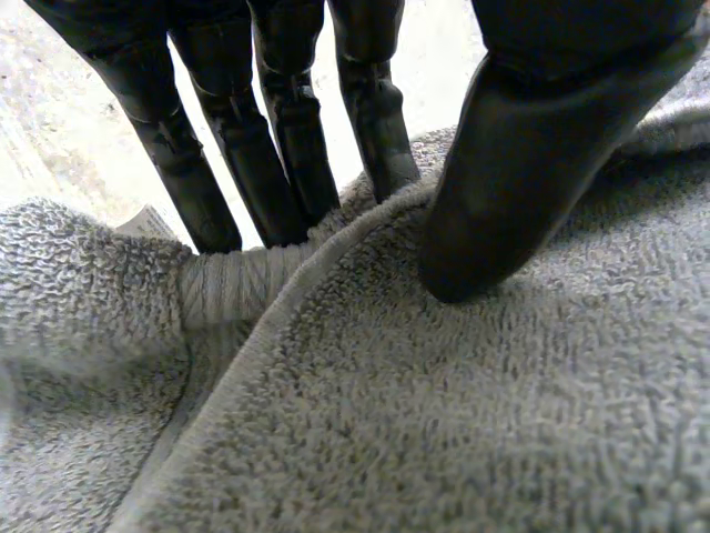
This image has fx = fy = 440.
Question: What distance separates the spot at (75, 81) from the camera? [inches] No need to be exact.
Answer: 18

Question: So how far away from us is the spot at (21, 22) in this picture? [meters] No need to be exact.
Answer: 0.43

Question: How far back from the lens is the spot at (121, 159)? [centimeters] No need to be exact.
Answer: 49

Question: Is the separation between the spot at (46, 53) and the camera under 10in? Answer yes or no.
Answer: no

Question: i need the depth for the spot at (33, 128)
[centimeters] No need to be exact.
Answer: 44

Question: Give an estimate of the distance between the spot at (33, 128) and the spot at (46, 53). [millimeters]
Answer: 78

